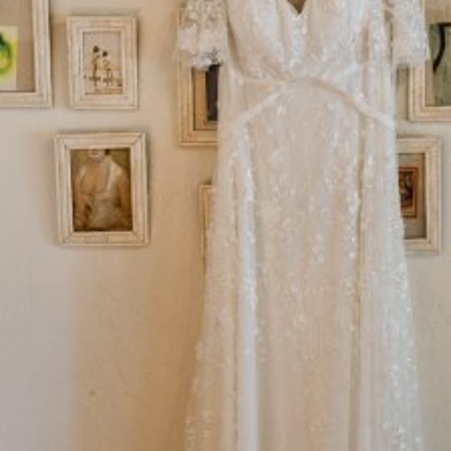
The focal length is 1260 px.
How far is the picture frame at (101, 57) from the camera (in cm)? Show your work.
Endpoints: (101, 15), (101, 110)
Actual size ≈ 22.4 cm
Apparent size = 110 - 15 = 95 px
Distance = focal length * actual size / apparent size = 1260 * 22.4 / 95 = 297.1 cm
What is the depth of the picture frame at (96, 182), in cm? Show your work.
Endpoints: (101, 132), (101, 246)
Actual size ≈ 27.1 cm
Apparent size = 246 - 132 = 114 px
Distance = focal length * actual size / apparent size = 1260 * 27.1 / 114 = 299.5 cm
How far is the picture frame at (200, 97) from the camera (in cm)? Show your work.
Endpoints: (197, 68), (196, 147)
Actual size ≈ 18.5 cm
Apparent size = sqrt((197 - 196)^2 + (147 - 68)^2) = 79 px
Distance = focal length * actual size / apparent size = 1260 * 18.5 / 79 = 295.1 cm
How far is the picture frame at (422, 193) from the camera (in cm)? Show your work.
Endpoints: (419, 135), (419, 252)
Actual size ≈ 27.2 cm
Apparent size = 252 - 135 = 117 px
Distance = focal length * actual size / apparent size = 1260 * 27.2 / 117 = 292.9 cm
